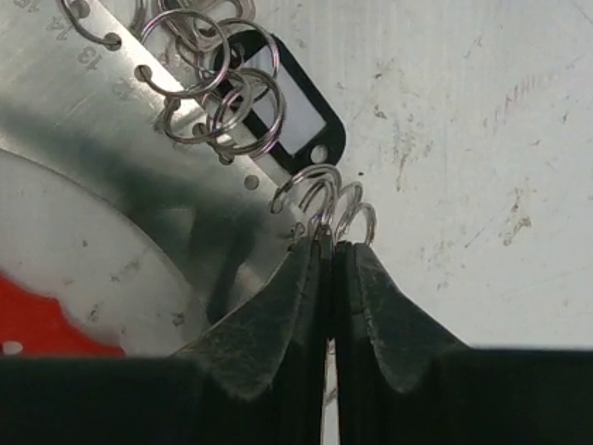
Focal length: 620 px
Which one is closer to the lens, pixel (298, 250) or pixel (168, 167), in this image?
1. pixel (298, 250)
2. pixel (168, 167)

1.

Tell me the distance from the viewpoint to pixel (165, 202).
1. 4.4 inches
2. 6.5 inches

2.

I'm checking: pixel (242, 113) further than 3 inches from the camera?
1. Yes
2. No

1.

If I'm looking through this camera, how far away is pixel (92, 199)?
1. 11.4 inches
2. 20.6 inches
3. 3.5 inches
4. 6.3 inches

4.

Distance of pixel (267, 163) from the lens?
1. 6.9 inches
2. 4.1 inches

1.

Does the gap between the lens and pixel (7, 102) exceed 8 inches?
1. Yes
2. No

2.

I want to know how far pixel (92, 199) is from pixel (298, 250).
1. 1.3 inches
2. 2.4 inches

2.

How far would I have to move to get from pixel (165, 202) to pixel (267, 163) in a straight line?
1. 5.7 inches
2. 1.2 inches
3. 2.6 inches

2.

